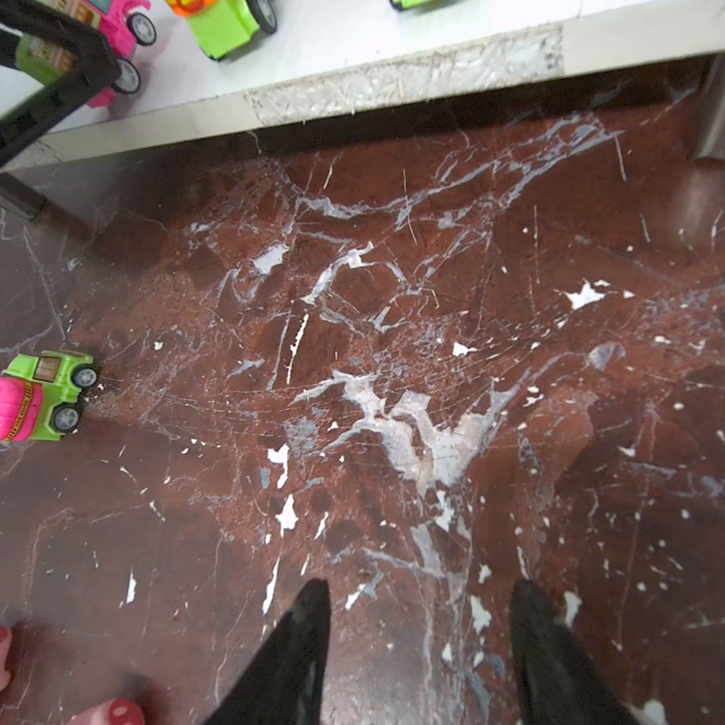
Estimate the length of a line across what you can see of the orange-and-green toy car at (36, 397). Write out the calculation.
Physical size ≈ 4.1 cm
Edge pixels: (36, 356), (36, 439)
Apparent size = 439 − 356 = 83 px
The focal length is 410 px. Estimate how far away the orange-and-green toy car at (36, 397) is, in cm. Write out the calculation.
Depth = focal length × physical size / apparent size = 410 × 4.1 / 83 = 20.3 cm
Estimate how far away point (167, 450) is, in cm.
20.0
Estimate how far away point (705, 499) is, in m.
0.122
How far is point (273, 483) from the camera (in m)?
0.174
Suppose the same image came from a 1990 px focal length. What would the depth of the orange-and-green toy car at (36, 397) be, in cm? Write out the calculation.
Depth = focal length × physical size / apparent size = 1990 × 4.1 / 83 = 98.3 cm
